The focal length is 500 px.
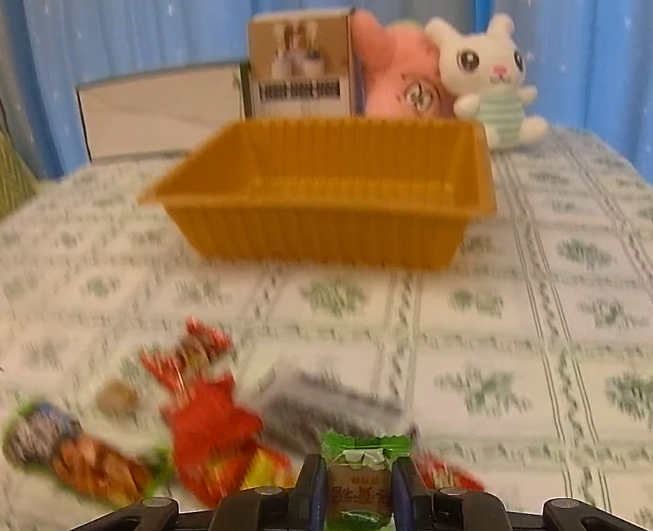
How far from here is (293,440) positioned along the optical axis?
233 millimetres

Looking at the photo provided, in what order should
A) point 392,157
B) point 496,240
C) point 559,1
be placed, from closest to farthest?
point 496,240, point 392,157, point 559,1

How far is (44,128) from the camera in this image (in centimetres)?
139.8

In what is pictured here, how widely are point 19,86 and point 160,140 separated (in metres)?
0.982

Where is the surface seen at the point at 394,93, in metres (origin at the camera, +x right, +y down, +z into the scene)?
(0.086, -0.228, 0.642)

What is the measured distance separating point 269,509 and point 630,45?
36.30 inches

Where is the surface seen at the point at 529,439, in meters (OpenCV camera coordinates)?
(0.104, 0.087, 0.235)

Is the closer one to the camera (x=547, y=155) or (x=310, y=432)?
(x=310, y=432)

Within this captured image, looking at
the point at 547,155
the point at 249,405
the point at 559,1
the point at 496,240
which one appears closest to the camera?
the point at 249,405

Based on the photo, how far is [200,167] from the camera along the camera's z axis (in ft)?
1.550

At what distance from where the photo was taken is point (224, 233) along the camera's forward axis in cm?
40.7

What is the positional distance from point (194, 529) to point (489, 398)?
0.221 metres

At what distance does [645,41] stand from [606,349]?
70.1 centimetres

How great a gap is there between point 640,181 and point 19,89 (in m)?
1.580

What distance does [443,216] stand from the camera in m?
0.338

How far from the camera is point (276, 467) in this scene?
21.8 cm

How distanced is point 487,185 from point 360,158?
7.63 inches

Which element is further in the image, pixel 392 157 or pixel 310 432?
pixel 392 157

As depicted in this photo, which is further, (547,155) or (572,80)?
(572,80)

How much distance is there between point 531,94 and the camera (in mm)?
615

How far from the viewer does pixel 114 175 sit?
66.9cm

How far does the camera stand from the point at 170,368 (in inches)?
11.53

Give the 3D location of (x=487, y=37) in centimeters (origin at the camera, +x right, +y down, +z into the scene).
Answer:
(20.2, -30.5, 60.0)
